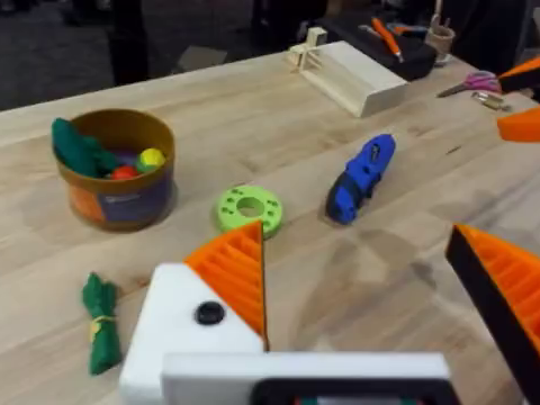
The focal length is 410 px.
1. is the camera less than 10 inches away from the point at <80, 217>
(Y/N)
N
2. From where this photo was taken, how far away is the point at <377, 113> (inches)?
~31.1 inches
3. Could you estimate how far the point at <163, 46> is from the camera (inches)?
~106.4 inches
4. Looking at this photo, what's the depth of the point at <353, 143> (inches)?
~28.0 inches
5. If you measured straight from the point at <163, 46> to the point at <80, 217> with a ruler, what would you get (inches)?
~97.2 inches
6. Give the depth of the point at <234, 28> relative to the camera. (in inches)
~119.9 inches
7. Is it the point at <222, 113> or the point at <475, 34> that's farther from the camera?
The point at <475, 34>
